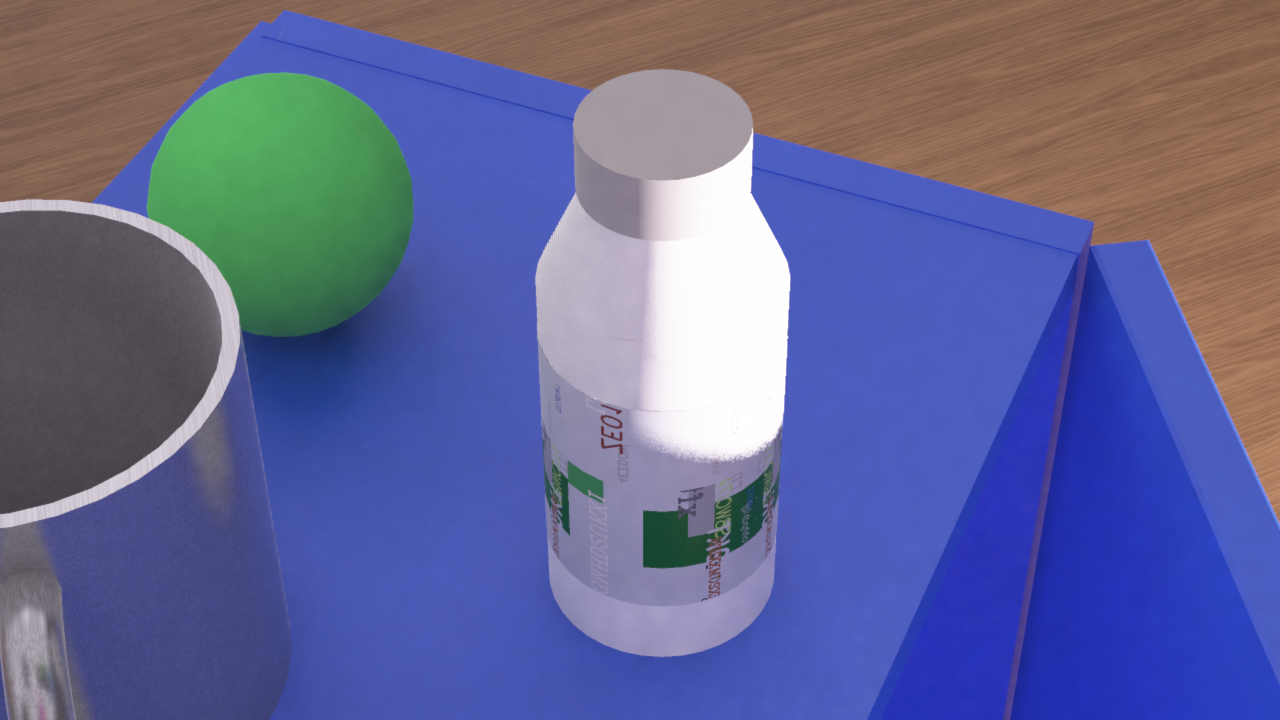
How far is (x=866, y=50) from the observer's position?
1571 millimetres

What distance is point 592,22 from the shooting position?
159.5 cm

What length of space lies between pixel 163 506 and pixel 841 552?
14.9cm

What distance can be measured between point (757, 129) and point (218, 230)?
3.435 feet

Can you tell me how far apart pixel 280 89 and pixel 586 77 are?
42.00 inches

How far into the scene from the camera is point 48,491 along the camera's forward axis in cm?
47.3

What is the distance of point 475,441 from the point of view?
496 mm

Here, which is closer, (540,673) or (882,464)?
(540,673)

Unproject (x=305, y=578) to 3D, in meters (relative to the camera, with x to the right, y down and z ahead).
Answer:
(-0.067, 0.043, 0.469)

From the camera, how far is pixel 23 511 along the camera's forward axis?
0.371 meters

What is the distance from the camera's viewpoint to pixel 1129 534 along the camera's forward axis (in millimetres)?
535

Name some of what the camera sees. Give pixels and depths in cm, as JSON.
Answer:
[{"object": "ball", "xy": [287, 198], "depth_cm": 48.1}]

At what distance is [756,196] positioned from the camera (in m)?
0.554

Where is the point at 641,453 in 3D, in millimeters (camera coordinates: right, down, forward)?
(0, 16, 416)

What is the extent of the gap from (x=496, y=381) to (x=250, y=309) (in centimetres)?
5.5

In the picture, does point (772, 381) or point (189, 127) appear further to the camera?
point (189, 127)

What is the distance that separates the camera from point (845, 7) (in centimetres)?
160.6

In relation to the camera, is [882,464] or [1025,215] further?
[1025,215]
